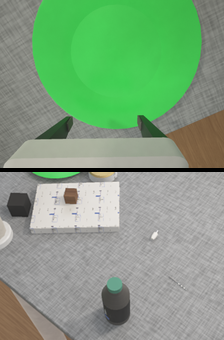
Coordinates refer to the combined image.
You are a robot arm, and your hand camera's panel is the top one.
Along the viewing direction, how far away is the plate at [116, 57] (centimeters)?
20.0 cm
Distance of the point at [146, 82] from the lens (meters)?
0.209 m
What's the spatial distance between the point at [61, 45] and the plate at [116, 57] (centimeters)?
8.2 cm
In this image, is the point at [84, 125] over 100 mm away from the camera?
Yes
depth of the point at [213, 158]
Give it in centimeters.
136.2 cm
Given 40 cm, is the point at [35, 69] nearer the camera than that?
Yes
